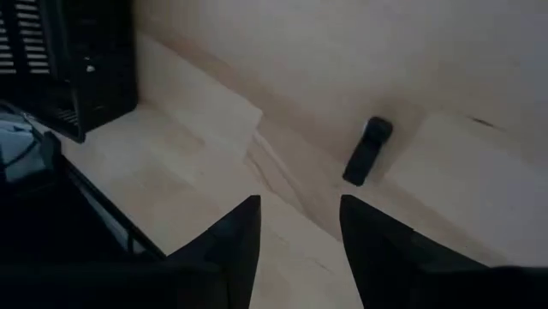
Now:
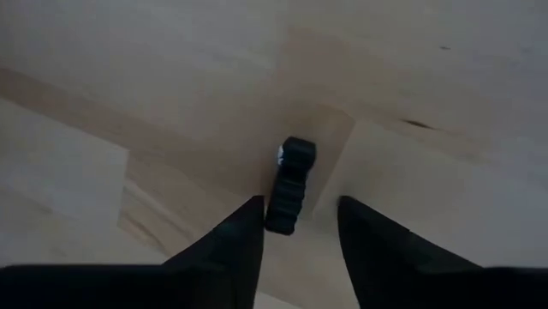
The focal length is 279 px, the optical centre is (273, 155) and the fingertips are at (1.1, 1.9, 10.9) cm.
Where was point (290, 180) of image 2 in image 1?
[369, 145]
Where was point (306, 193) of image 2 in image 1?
[377, 158]
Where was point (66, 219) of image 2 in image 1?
[210, 150]
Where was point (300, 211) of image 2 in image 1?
[370, 170]
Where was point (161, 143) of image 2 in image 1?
[284, 109]
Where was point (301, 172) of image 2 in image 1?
[377, 142]
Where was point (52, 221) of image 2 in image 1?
[200, 149]
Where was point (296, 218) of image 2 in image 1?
[366, 175]
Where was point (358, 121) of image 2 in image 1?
[430, 112]
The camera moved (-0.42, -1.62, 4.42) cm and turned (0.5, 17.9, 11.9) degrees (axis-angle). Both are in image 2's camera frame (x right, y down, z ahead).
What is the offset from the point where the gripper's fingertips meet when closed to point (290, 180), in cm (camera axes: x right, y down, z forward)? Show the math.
In image 1: (369, 145)
Lens distortion: small
Corrected for the turn = (369, 145) rotated by (-0.5, -17.9, -11.9) degrees = (275, 138)
Shift in y = 138 - 180 = -42 px
Pixels from centre = 138 - 155 = -17 px
Depth = (focal length · move down - pixels from centre · move ahead) / shift = (279 · (-1.62) - (-17) · 4.42) / (-42) = (-451.98 - (-75.14)) / (-42) = -376.84 / (-42) = 9.0 cm
Right of the camera = (x - centre x) · depth / focal length = (290 - 273) · 9.0 / 279 = 0.5 cm
Down from the camera = (y - centre y) · depth / focal length = (180 - 155) · 9.0 / 279 = 0.8 cm
Offset = (right, down, depth) - fingertips = (0.5, 0.8, 9.0) - (1.1, 1.9, 10.9) = (-0.6, -1.1, -1.9) cm
Between the fingers? maybe
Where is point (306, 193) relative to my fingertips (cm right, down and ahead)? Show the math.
In image 1: (377, 158)
Lens distortion: small
Corrected for the turn = (377, 158) rotated by (-0.5, -17.9, -11.9) degrees = (285, 149)
Shift in y = 149 - 193 = -44 px
Pixels from centre = 149 - 155 = -6 px
Depth = (focal length · move down - pixels from centre · move ahead) / shift = (279 · (-1.62) - (-6) · 4.42) / (-44) = (-451.98 - (-26.52)) / (-44) = -425.46 / (-44) = 9.7 cm
Right of the camera = (x - centre x) · depth / focal length = (306 - 273) · 9.7 / 279 = 1.1 cm
Down from the camera = (y - centre y) · depth / focal length = (193 - 155) · 9.7 / 279 = 1.3 cm
Offset = (right, down, depth) - fingertips = (1.1, 1.3, 9.7) - (1.1, 1.9, 10.9) = (0.0, -0.6, -1.2) cm
Between the fingers? yes
